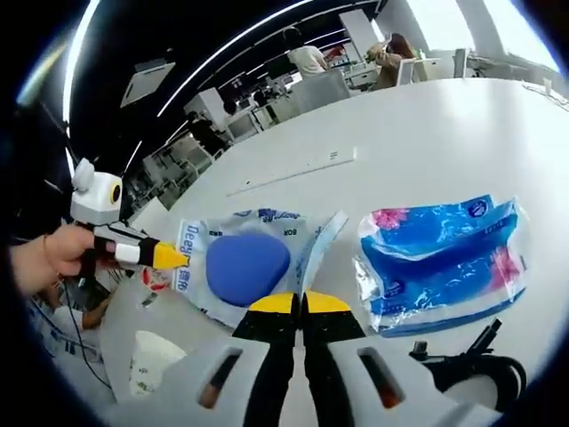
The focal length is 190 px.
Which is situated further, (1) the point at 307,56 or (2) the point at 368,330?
(1) the point at 307,56

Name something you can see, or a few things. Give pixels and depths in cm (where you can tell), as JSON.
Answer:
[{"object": "blue tissue pack", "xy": [440, 258], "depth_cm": 9.5}, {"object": "white power strip", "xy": [293, 172], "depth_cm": 34.9}, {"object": "paper cup", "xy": [156, 374]}, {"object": "black cable", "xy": [467, 369]}]

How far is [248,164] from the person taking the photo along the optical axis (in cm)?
54.8

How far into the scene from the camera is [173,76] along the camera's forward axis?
9.065ft

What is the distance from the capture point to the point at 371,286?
0.11 meters

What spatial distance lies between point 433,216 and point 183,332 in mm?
302

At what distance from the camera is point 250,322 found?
72 millimetres

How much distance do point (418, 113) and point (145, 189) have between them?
5.84 m

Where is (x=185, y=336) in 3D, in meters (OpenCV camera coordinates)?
(-0.134, 0.159, 0.159)

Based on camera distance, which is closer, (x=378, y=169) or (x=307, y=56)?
(x=378, y=169)

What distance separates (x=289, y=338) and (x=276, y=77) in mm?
3496

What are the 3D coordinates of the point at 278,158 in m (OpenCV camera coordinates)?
(-0.040, -0.118, 0.450)

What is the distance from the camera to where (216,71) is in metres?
4.03

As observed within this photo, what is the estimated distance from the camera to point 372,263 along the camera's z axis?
0.12 m

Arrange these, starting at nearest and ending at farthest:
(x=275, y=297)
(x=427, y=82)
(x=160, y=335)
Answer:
1. (x=275, y=297)
2. (x=160, y=335)
3. (x=427, y=82)

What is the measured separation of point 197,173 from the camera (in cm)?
297.7

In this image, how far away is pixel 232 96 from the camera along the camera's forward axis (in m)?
3.01

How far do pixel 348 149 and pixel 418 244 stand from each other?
24.8 centimetres
